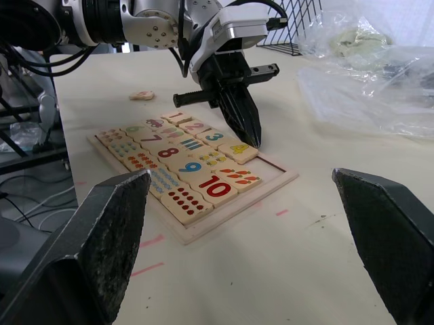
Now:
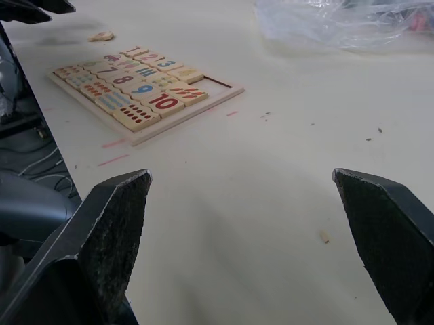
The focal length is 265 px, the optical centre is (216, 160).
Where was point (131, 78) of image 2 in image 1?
[177, 151]
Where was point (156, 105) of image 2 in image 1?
[208, 192]
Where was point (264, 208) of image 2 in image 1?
out of view
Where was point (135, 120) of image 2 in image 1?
[187, 210]
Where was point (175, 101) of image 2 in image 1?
[228, 187]
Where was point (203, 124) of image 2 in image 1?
[260, 221]
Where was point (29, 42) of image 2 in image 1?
[74, 97]
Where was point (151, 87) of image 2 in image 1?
[199, 165]
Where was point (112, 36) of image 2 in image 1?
[153, 95]
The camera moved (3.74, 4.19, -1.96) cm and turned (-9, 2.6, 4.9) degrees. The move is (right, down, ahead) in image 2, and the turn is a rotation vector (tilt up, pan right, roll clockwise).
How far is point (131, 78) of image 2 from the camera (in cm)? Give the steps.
Match in image 1: (177, 151)
Lens distortion: small
With the camera's turn undone = (177, 151) rotated by (9, -2.6, -4.9) degrees = (161, 113)
Parallax in y = 113 - 78 = 35 px
Pixels from centre = 113 - 160 = -47 px
Depth = (focal length × move down - pixels from centre × move ahead) / parallax = (265 × 4.19 - (-47) × (-1.96)) / 35 = (1110.35 - 92.12) / 35 = 1018.23 / 35 = 29.1 cm
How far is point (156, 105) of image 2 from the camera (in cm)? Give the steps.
Match in image 1: (208, 192)
Lens distortion: small
With the camera's turn undone = (208, 192) rotated by (9, -2.6, -4.9) degrees = (197, 151)
Parallax in y = 151 - 105 = 46 px
Pixels from centre = 151 - 160 = -9 px
Depth = (focal length × move down - pixels from centre × move ahead) / parallax = (265 × 4.19 - (-9) × (-1.96)) / 46 = (1110.35 - 17.64) / 46 = 1092.71 / 46 = 23.8 cm
